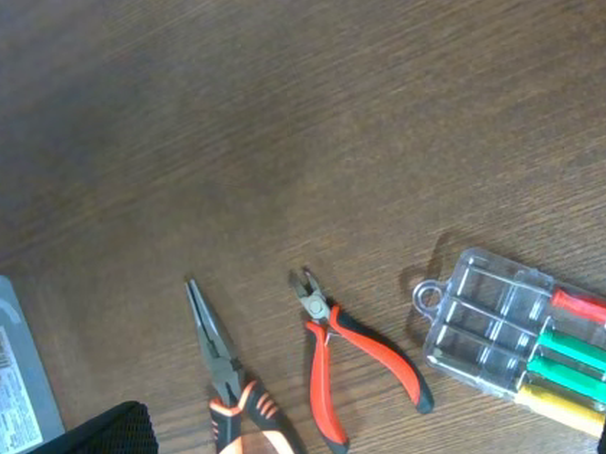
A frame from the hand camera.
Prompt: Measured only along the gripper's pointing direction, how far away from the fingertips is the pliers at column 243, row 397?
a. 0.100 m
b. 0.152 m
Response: b

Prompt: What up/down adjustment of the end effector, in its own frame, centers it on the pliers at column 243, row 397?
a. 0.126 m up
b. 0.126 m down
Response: b

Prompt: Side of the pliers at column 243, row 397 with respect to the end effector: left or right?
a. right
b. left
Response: b

